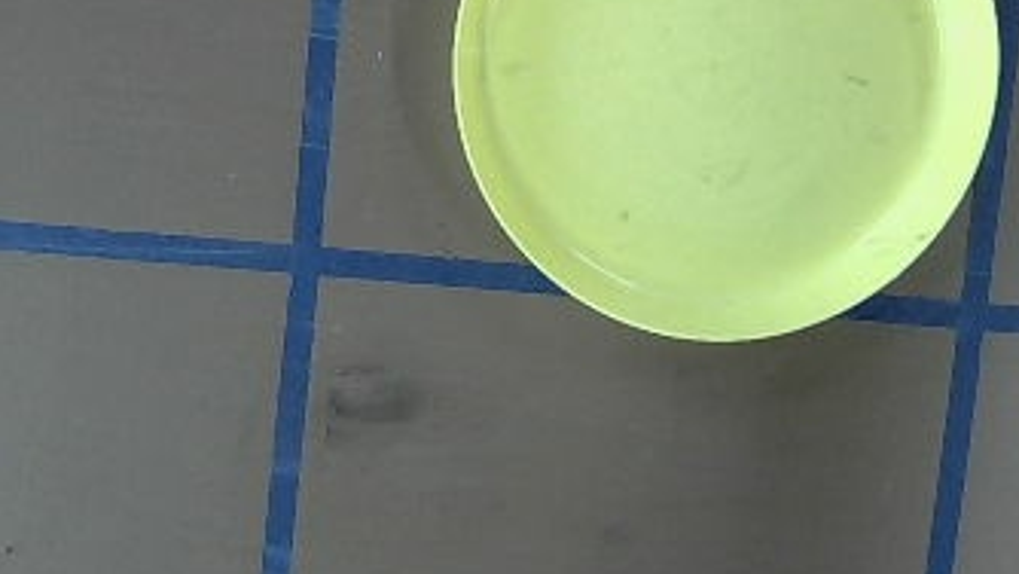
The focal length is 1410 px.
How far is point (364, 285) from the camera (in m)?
0.486
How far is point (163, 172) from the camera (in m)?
0.478
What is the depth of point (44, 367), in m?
0.482
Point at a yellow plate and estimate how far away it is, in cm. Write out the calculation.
Pixel: (727, 53)
Opposite edges: (456, 61), (996, 61)
Size in pixels = 996 - 456 = 540 px
Actual size ≈ 18.3 cm
Depth = focal length × actual size / size in pixels = 1410 × 18.3 / 540 = 47.8 cm
